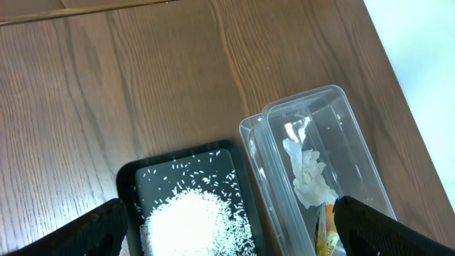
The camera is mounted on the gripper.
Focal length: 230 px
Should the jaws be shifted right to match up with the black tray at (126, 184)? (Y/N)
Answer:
N
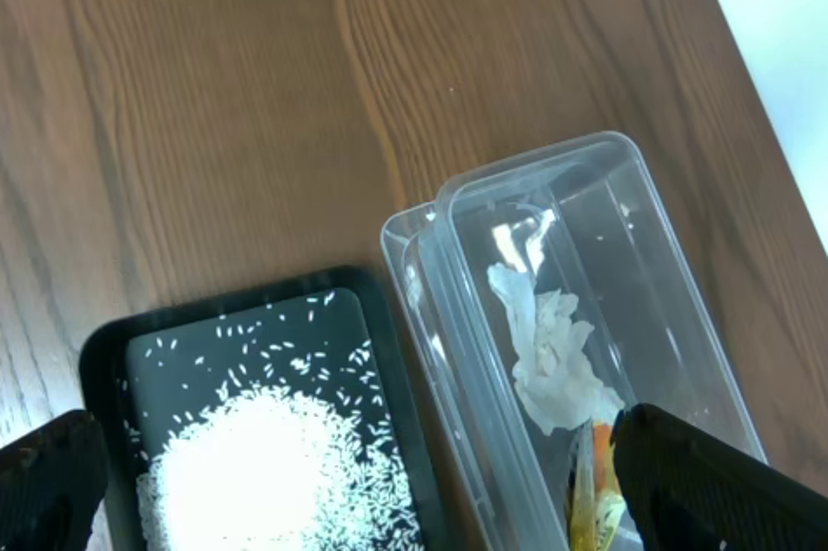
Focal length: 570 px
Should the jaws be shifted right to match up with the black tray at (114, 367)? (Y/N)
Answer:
N
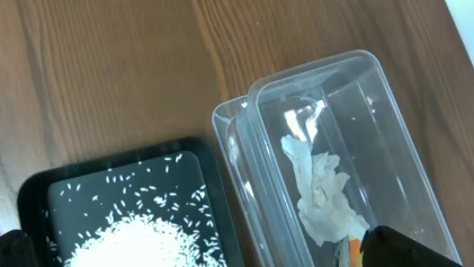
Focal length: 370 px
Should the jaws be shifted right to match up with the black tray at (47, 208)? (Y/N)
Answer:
N
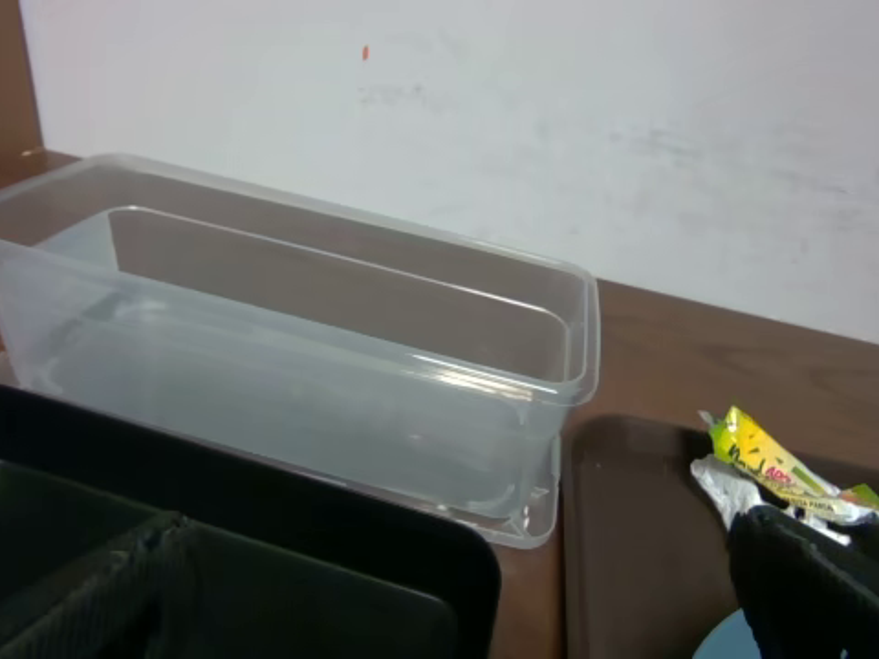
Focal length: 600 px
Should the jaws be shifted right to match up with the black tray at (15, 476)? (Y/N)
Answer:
N
